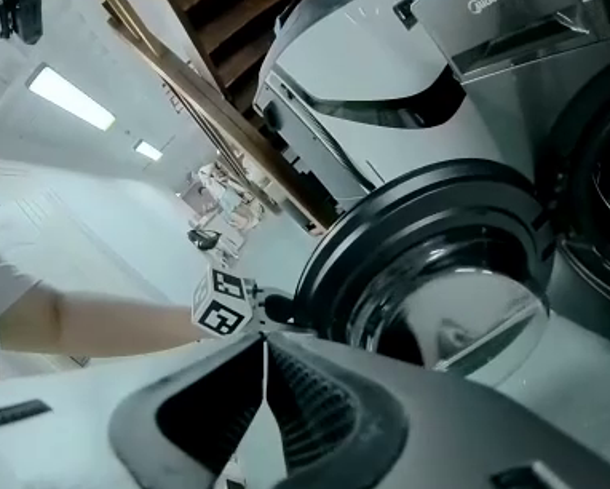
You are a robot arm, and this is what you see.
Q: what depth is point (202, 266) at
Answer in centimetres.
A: Roughly 266.0 cm.
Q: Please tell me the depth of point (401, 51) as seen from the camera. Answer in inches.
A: Roughly 18.2 in.
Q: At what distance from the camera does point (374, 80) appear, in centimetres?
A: Roughly 50.8 cm.
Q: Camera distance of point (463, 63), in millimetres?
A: Roughly 250 mm.
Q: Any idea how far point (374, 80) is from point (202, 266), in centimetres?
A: Roughly 263.9 cm.
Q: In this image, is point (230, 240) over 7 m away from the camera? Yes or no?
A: No.
